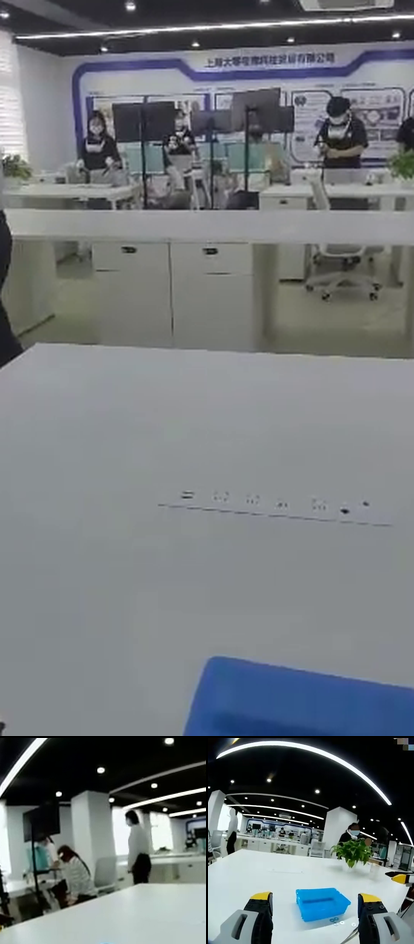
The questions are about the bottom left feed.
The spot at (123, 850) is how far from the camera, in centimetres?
562 cm
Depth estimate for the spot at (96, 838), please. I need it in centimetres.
447 cm
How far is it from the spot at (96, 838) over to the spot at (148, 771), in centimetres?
181 cm
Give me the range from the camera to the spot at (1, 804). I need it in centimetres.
425 cm
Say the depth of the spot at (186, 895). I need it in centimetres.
88 cm
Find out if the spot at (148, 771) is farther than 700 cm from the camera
no
